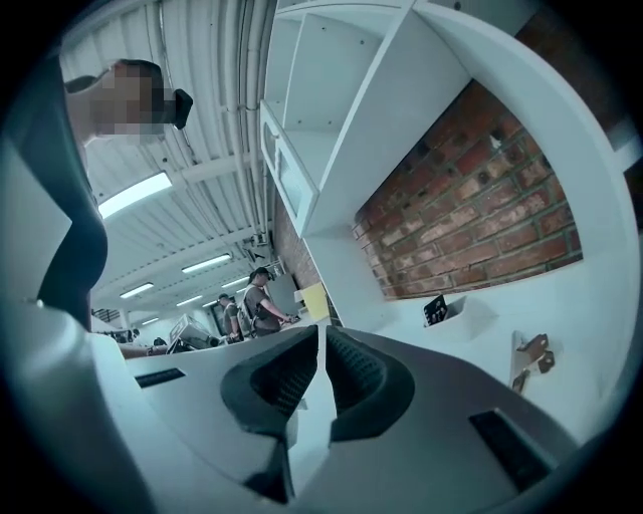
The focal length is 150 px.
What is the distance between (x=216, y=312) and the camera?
135.40 inches

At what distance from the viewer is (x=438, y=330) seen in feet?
0.983

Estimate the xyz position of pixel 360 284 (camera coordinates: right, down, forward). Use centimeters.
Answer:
(17.5, 12.9, 66.3)

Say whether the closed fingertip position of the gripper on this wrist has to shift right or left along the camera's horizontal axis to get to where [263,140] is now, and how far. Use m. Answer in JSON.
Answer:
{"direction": "left", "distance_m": 0.304}

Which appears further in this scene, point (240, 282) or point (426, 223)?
point (240, 282)

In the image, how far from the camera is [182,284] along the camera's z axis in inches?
119.11

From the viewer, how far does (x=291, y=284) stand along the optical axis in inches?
108.17

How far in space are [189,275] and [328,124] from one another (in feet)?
14.392

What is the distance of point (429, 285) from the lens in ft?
1.667

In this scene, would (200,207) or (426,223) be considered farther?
(200,207)

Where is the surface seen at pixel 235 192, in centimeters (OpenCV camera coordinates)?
(-141.8, -105.9, 222.1)

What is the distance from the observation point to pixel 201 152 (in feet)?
4.298

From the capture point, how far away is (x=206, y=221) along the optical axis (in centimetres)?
242.1

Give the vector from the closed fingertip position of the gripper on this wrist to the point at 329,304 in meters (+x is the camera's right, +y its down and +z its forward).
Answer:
(0.078, 0.385, 1.215)

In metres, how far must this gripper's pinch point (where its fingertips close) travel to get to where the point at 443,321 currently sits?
0.365

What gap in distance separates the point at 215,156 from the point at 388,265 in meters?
2.230

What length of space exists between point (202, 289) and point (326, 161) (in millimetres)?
4503

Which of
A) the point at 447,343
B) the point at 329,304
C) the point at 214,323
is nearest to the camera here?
the point at 447,343

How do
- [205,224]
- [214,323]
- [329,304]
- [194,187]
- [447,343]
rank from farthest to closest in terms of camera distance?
1. [214,323]
2. [205,224]
3. [194,187]
4. [329,304]
5. [447,343]

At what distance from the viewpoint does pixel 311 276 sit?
1.883 m

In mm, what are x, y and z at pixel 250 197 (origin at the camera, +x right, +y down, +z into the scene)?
(-1037, -866, 2041)

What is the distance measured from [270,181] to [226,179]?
721 mm

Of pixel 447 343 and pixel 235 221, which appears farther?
pixel 235 221

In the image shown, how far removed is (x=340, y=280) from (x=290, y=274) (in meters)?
2.542

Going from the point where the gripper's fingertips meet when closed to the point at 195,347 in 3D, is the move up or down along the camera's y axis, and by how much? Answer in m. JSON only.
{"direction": "down", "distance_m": 0.116}

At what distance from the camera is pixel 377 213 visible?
25.01 inches

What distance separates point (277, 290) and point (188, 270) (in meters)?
2.304
